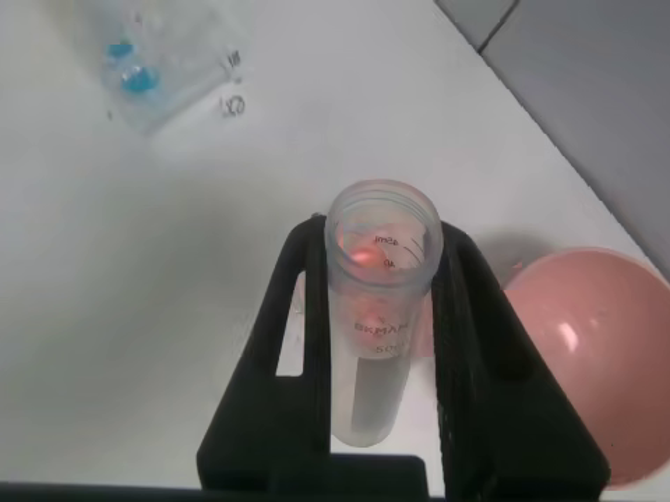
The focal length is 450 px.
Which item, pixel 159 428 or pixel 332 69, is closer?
pixel 159 428

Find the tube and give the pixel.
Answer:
[378,328]

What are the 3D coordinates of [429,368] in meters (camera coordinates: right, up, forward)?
(0.071, -0.088, 0.337)

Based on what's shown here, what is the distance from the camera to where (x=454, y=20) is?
14.92 inches

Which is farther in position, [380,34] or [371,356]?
[380,34]

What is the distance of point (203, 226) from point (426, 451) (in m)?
0.232

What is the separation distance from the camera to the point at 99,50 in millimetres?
343

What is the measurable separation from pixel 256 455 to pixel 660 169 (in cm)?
35.1

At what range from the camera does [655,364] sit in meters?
0.305

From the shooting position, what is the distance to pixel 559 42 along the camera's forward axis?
311 millimetres

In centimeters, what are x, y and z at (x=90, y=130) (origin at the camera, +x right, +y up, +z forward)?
(-18.1, 8.9, 33.6)

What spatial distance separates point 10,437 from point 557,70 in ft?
1.497

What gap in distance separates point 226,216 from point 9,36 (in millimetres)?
214

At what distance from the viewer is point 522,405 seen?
7.1 centimetres

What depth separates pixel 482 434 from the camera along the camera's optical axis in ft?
0.224

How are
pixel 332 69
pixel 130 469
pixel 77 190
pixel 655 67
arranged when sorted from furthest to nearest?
1. pixel 332 69
2. pixel 77 190
3. pixel 130 469
4. pixel 655 67

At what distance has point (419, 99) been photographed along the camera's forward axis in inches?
14.51

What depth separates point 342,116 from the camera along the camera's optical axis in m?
0.360
